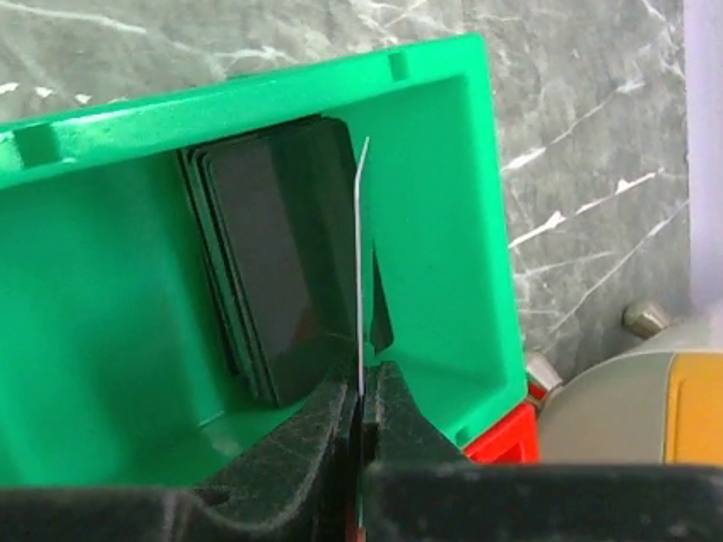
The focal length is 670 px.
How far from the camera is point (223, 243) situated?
209 millimetres

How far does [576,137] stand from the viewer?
0.367 meters

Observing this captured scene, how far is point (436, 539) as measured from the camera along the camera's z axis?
0.032 m

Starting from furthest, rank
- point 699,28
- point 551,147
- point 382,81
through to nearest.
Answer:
point 699,28
point 551,147
point 382,81

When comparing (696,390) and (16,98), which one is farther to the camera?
(696,390)

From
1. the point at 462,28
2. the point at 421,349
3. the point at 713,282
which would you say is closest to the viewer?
the point at 421,349

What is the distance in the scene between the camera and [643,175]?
16.55 inches

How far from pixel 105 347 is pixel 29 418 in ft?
0.093

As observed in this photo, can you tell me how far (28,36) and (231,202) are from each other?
0.070 m

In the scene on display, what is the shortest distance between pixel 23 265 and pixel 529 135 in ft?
0.790

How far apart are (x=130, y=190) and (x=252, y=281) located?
0.046 meters

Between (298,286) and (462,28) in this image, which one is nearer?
(298,286)

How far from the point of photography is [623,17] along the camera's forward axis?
0.385 meters

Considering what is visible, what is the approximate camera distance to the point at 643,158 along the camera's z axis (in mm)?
418

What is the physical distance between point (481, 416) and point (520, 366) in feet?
0.074

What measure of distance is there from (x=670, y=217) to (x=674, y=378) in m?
0.228

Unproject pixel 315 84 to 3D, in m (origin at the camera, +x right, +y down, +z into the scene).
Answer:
(-0.010, -0.043, 0.156)

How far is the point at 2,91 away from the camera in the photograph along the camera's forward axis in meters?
0.186

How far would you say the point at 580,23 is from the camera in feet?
1.170

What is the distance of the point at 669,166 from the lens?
1.450 feet

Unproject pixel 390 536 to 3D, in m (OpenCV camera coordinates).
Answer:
(0.001, 0.013, 0.032)

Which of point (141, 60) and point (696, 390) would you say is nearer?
point (141, 60)

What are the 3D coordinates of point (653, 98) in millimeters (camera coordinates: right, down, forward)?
(185, -110, 419)
